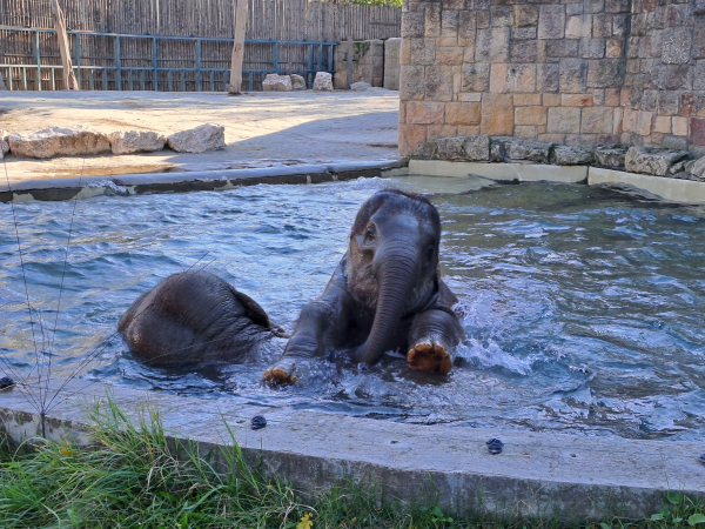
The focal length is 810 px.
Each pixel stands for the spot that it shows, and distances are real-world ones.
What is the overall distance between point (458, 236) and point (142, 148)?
23.6 feet

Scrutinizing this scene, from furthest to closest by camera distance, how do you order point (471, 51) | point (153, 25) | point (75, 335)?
point (153, 25) → point (471, 51) → point (75, 335)

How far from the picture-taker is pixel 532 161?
12.2m

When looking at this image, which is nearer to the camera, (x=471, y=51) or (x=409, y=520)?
(x=409, y=520)

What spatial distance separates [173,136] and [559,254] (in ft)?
27.4

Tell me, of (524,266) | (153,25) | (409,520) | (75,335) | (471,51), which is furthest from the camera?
(153,25)

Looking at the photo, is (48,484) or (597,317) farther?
(597,317)

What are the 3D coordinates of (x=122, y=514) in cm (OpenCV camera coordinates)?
(-75, 82, 266)

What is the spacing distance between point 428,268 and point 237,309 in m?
1.13

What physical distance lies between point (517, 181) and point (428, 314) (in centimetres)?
804

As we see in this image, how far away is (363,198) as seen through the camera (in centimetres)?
1051

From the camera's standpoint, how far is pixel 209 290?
4648 millimetres

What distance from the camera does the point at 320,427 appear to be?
10.2ft

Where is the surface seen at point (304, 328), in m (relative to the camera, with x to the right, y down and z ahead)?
(-0.26, 0.36, 4.52)

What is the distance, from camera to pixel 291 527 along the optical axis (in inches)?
103

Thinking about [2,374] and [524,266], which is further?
[524,266]

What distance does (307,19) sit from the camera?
99.0 feet

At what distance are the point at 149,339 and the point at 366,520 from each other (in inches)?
88.7

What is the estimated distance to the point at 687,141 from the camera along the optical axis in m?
10.5

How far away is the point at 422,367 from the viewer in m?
4.28

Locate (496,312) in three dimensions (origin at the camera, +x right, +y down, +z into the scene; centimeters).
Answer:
(103, 34, 584)

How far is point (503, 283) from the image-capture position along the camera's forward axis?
666cm

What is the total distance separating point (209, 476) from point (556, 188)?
9.50m
